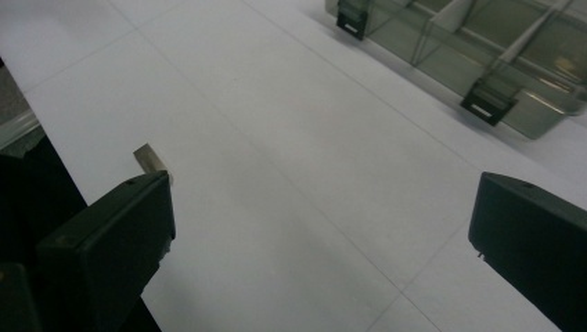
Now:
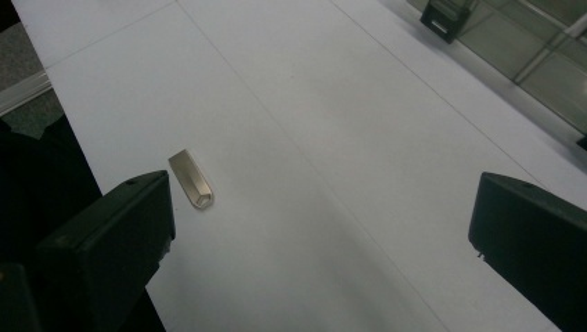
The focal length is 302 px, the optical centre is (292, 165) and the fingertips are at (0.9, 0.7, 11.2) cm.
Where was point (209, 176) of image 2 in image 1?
[170, 165]
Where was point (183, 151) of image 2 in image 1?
[145, 145]
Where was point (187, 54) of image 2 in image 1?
[147, 69]
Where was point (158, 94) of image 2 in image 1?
[123, 103]
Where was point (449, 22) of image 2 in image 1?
[355, 23]
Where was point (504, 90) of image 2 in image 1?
[406, 72]
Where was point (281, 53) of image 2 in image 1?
[226, 61]
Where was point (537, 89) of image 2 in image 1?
[429, 68]
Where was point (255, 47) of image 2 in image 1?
[204, 59]
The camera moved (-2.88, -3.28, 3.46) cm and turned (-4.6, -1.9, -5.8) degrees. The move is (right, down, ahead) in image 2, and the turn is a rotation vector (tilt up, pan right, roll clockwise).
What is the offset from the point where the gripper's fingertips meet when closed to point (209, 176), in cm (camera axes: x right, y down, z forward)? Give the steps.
Match in image 1: (170, 165)
Lens distortion: small
Corrected for the turn = (170, 165) rotated by (4.6, 1.9, 5.8) degrees = (183, 129)
Disparity in y = 129 − 176 = -47 px
Pixels from centre = 129 − 165 = -36 px
Depth = (focal length × move down − pixels from centre × move ahead) / disparity = (302 × (-3.28) − (-36) × 3.46) / (-47) = (-990.56 − (-124.56)) / (-47) = -866 / (-47) = 18.4 cm
Right of the camera = (x − centre x) × depth / focal length = (209 − 292) × 18.4 / 302 = -5.1 cm
Down from the camera = (y − centre y) × depth / focal length = (176 − 165) × 18.4 / 302 = 0.7 cm
Offset = (right, down, depth) − fingertips = (-5.1, 0.7, 18.4) − (0.9, 0.7, 11.2) = (-6.0, 0.0, 7.2) cm
Would closing now pinch that exact spot? no
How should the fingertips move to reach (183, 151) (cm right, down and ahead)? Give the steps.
Match in image 1: (145, 145)
Lens distortion: small
Corrected for the turn = (145, 145) rotated by (4.6, 1.9, 5.8) degrees = (160, 107)
Disparity in y = 107 − 151 = -44 px
Pixels from centre = 107 − 165 = -58 px
Depth = (focal length × move down − pixels from centre × move ahead) / disparity = (302 × (-3.28) − (-58) × 3.46) / (-44) = (-990.56 − (-200.68)) / (-44) = -789.88 / (-44) = 18.0 cm
Right of the camera = (x − centre x) × depth / focal length = (183 − 292) × 18.0 / 302 = -6.5 cm
Down from the camera = (y − centre y) × depth / focal length = (151 − 165) × 18.0 / 302 = -0.8 cm
Offset = (right, down, depth) − fingertips = (-6.5, -0.8, 18.0) − (0.9, 0.7, 11.2) = (-7.4, -1.5, 6.8) cm
Would closing now pinch that exact spot? no
